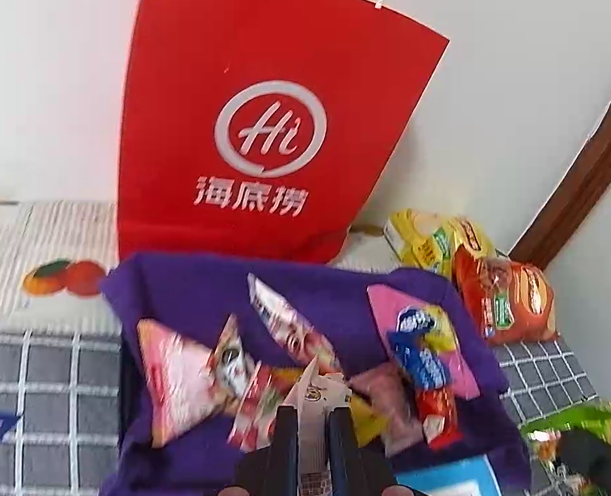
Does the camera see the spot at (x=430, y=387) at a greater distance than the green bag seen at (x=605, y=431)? yes
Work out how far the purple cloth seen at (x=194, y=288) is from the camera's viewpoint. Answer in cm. 33.1 cm
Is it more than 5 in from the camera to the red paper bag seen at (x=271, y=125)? yes
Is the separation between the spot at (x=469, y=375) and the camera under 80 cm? yes
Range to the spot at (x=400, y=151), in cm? 49.7 cm
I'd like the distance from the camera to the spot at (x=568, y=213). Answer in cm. 62.6 cm
